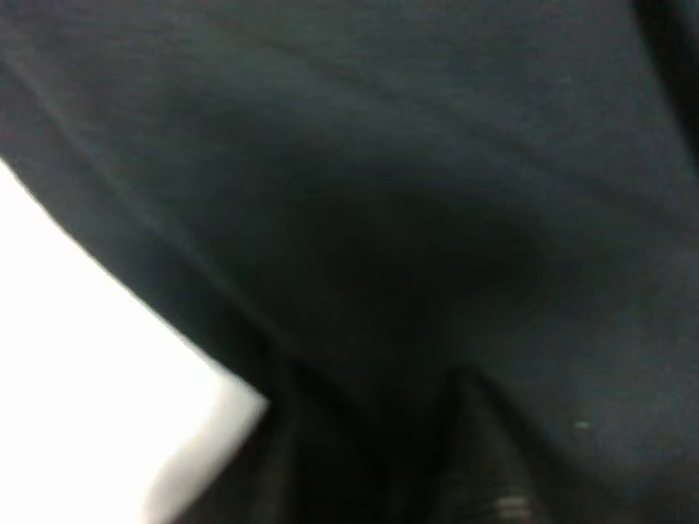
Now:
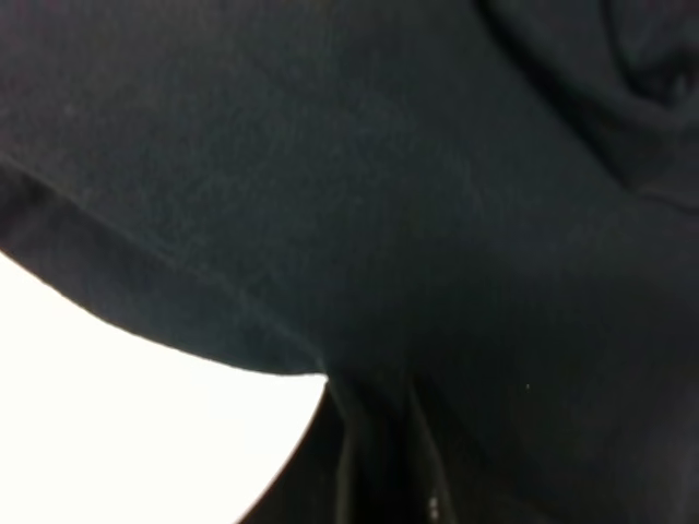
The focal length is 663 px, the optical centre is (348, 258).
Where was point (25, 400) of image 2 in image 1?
out of view
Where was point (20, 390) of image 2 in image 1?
out of view
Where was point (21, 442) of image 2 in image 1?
out of view
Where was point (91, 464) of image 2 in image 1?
out of view
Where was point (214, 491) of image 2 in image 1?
out of view
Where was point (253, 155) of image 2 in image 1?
out of view
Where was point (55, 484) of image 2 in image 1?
out of view
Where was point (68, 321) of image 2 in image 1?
out of view
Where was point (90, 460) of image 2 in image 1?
out of view
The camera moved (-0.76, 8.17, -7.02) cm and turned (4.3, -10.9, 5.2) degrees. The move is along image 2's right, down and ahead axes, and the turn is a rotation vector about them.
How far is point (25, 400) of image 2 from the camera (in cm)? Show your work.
In image 1: out of view, so can't triangulate
Estimated depth ≈ 14.3 cm
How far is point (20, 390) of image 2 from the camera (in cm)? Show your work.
In image 1: out of view, so can't triangulate
Estimated depth ≈ 14.2 cm
